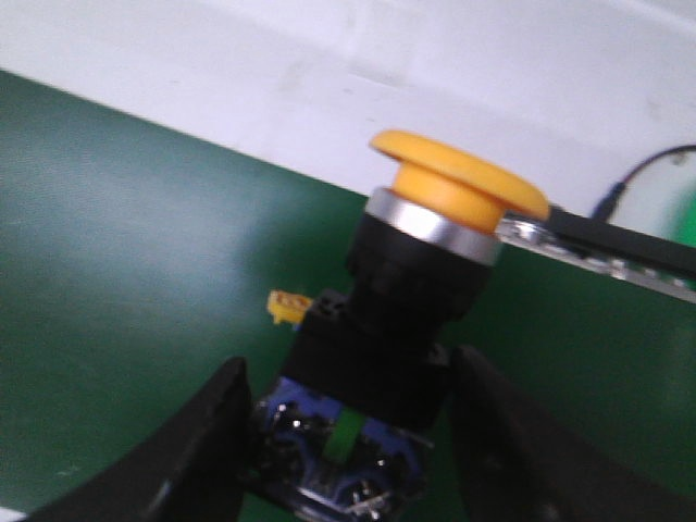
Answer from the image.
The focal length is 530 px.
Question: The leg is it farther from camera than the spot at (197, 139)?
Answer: Not found

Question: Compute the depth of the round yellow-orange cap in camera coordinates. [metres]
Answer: 0.100

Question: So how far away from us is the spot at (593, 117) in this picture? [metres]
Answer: 0.292

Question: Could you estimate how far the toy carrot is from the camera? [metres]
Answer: Not in frame

